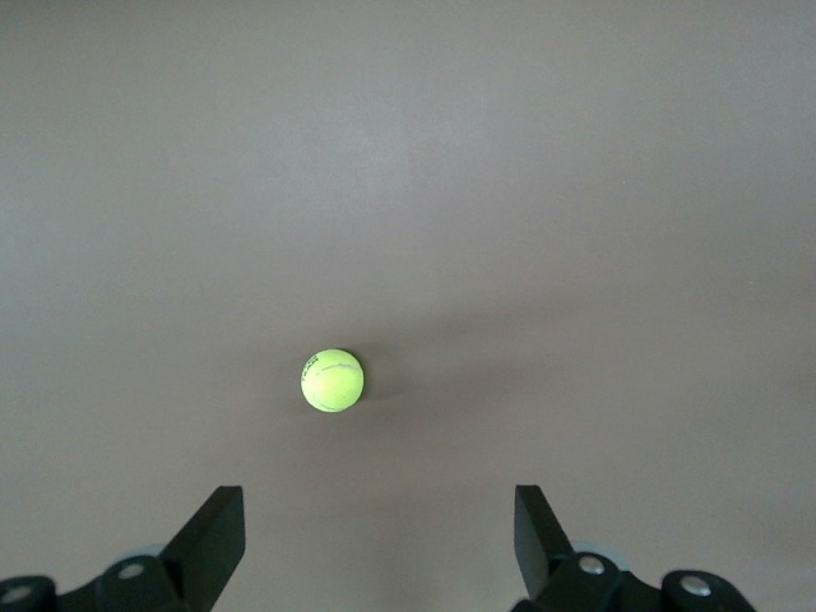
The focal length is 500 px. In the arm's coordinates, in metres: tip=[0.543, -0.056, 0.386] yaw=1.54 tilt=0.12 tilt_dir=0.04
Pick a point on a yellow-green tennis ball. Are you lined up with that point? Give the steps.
Yellow-green tennis ball: at (333, 372)
Spot straight below the gripper: (399, 295)
Gap right in the picture ≈ -0.067 m
Gap up in the picture ≈ -0.067 m
Picture right, in the arm's axes = (cos(yaw), sin(yaw)) = (cos(1.54), sin(1.54)) = (0.031, 1.000)
Picture up, in the arm's axes = (-sin(yaw), cos(yaw)) = (-1.000, 0.031)
Move = gap right × picture right + gap up × picture up = -0.067 × (0.031, 1.000) + (-0.067) × (-1.000, 0.031) = (0.065, -0.069) m
Target = tip + move = (0.543, -0.056) + (0.065, -0.069) = (0.608, -0.125) m
Length of the move = √(0.065² + (-0.069)²) = 0.095 m
Lined up (within 0.02 m)? 0.095 ≥ 0.02, so no
